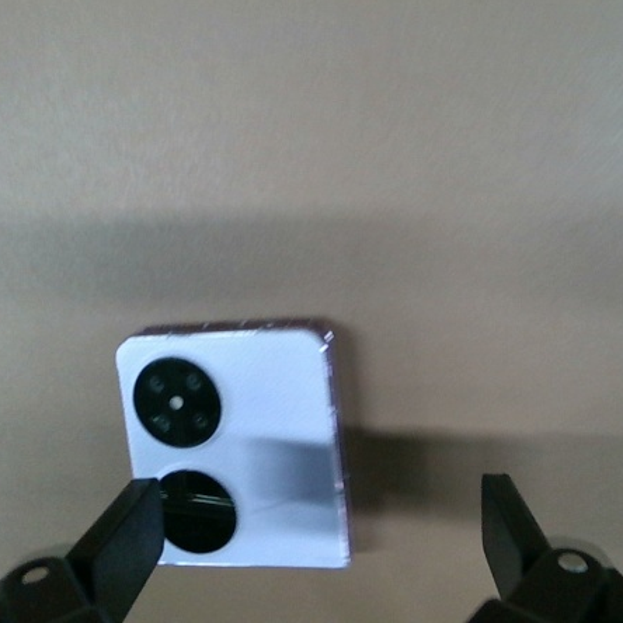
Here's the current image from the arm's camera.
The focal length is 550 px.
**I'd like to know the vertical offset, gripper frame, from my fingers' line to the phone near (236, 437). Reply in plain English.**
You need 1.2cm up.

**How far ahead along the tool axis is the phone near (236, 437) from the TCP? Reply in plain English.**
0.8cm more.

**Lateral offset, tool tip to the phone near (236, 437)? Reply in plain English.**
For the phone near (236, 437): 2.7cm to the left.

